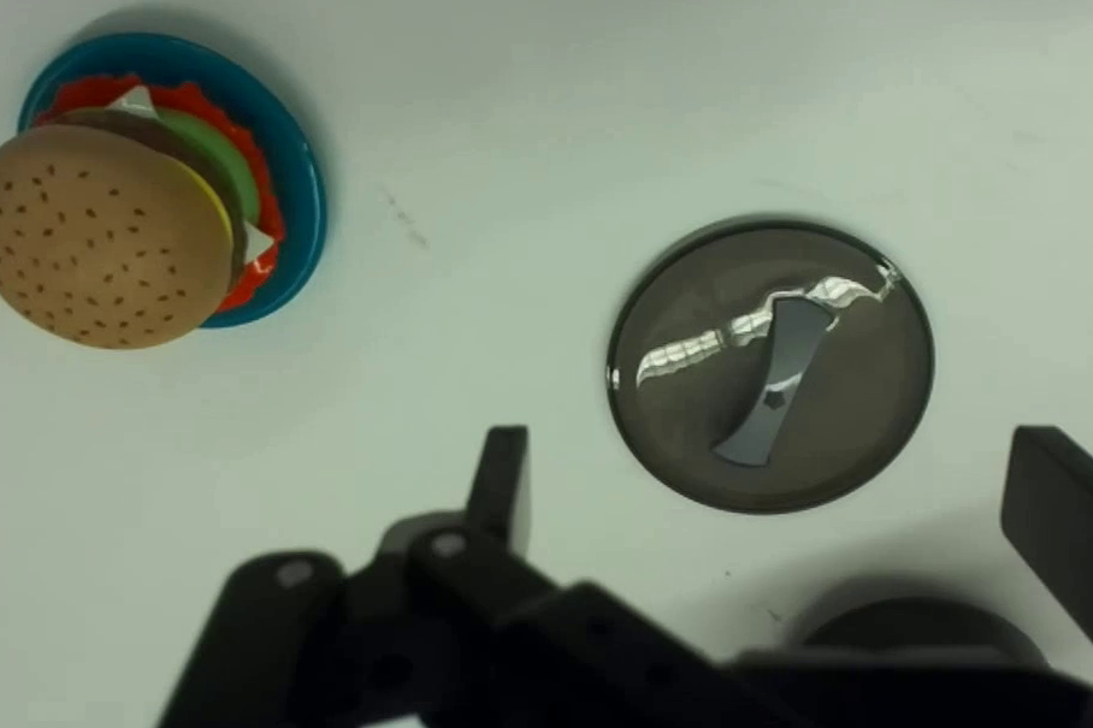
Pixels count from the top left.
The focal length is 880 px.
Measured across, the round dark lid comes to 0.112 m.
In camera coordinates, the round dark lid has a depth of 0.299 m.
